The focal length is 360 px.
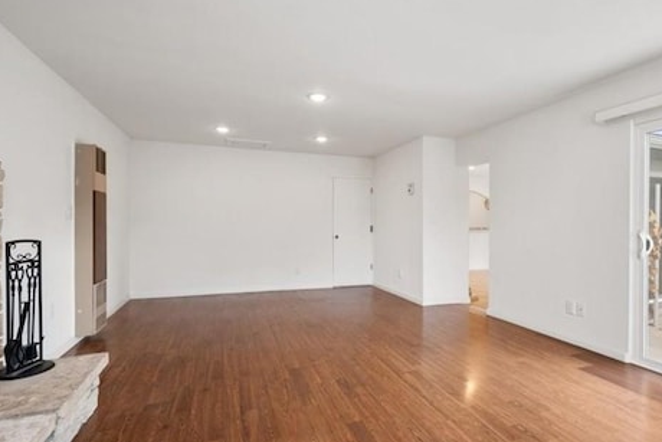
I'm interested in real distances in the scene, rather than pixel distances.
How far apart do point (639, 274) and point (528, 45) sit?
6.72ft

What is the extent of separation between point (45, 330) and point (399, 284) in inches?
168

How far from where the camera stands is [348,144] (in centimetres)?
573

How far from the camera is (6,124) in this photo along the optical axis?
2575 millimetres

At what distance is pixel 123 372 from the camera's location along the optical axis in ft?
9.69

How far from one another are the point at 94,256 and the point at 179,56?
86.8 inches

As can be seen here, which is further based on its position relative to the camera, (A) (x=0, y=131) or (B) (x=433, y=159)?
(B) (x=433, y=159)

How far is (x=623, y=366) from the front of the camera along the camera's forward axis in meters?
2.71

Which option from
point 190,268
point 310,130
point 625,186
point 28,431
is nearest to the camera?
point 28,431

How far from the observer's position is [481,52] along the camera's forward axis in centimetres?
257

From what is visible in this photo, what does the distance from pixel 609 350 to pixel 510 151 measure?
2.32 metres

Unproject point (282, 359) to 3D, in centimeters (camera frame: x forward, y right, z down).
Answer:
(313, -39, 118)

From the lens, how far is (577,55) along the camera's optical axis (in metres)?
2.53

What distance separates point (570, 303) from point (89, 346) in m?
4.60

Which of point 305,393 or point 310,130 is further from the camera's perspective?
point 310,130

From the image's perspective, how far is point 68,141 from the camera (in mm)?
3550

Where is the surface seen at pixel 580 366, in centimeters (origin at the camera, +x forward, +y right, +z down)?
(275, 205, 119)

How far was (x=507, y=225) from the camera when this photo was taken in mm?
4154

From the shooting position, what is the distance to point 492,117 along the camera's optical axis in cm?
411

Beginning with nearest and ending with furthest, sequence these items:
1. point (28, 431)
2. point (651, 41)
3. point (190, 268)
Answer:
1. point (28, 431)
2. point (651, 41)
3. point (190, 268)

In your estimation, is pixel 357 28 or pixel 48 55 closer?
pixel 357 28

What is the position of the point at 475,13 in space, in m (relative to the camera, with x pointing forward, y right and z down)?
(2.10, 0.87, -1.22)

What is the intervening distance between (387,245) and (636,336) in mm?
3744
